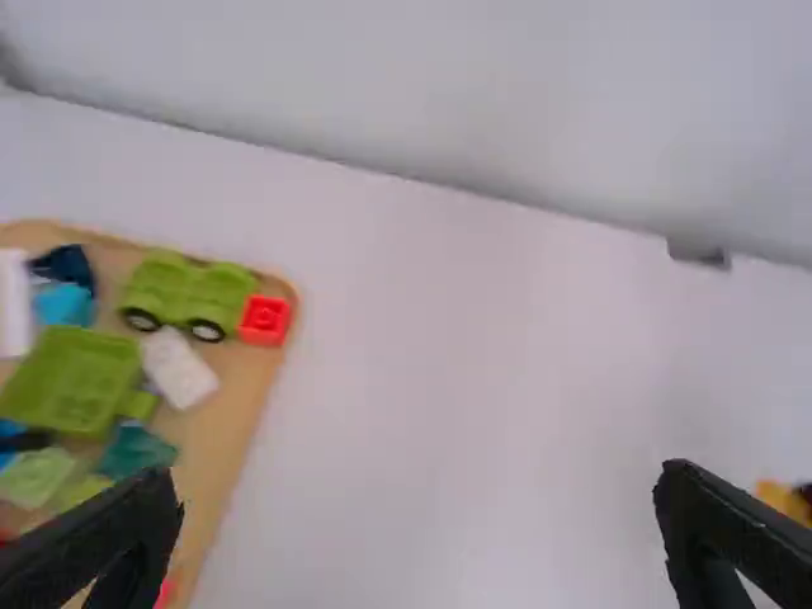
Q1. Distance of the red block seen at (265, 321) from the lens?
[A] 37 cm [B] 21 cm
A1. A

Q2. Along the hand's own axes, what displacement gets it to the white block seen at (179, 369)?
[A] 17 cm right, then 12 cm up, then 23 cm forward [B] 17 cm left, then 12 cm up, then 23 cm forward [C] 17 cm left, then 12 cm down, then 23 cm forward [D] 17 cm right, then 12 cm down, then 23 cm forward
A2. C

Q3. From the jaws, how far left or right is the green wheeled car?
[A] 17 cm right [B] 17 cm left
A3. B

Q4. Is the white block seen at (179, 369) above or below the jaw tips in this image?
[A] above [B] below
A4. A

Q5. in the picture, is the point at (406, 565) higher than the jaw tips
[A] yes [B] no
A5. B

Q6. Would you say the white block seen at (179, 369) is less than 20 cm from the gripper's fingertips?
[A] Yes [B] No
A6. B

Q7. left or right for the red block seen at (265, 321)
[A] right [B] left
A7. B

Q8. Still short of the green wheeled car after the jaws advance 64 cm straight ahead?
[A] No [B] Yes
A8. A

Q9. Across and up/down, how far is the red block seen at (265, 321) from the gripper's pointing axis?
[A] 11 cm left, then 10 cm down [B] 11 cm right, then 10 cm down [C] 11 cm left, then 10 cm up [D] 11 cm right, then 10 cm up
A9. A

